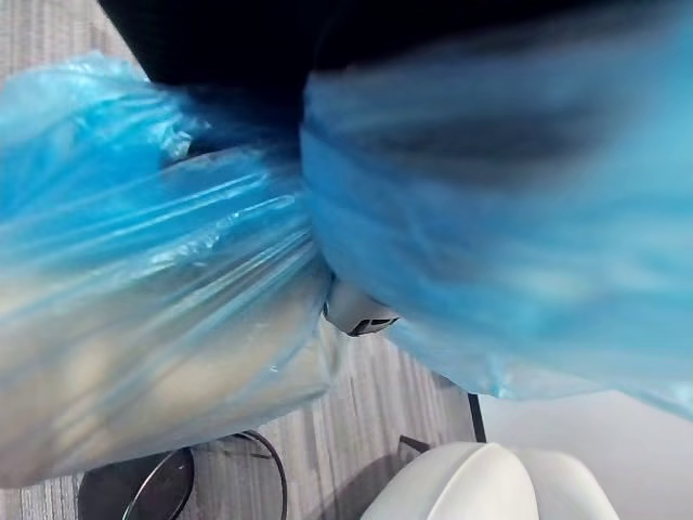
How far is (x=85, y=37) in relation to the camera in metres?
0.595

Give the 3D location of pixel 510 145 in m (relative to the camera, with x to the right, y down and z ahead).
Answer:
(0.020, -0.016, 0.042)

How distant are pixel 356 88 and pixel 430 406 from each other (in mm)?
1302

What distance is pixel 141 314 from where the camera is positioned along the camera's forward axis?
7.1 cm

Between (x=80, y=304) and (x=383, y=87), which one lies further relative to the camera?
(x=80, y=304)

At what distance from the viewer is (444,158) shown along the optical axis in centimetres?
4.6

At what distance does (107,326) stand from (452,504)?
0.797 m

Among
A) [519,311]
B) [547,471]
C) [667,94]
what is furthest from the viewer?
[547,471]

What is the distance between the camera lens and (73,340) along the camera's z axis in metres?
0.067

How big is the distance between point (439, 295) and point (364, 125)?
3.3 centimetres

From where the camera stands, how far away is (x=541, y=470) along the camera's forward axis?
2.968 ft

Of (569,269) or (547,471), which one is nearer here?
(569,269)

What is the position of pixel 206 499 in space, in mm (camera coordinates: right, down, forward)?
(-294, 455, 652)

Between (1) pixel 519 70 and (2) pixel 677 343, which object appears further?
(2) pixel 677 343

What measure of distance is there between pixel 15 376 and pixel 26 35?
787mm

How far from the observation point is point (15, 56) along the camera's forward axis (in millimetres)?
514

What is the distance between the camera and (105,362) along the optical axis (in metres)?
0.069

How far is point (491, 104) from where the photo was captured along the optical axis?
4.1 centimetres

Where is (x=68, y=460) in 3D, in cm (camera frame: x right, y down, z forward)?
(-6.0, 4.0, 6.9)

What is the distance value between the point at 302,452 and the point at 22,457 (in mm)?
839

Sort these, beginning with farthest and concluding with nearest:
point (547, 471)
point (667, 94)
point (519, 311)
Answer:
point (547, 471) > point (519, 311) > point (667, 94)

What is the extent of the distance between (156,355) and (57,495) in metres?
0.671

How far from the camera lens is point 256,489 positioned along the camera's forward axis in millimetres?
717
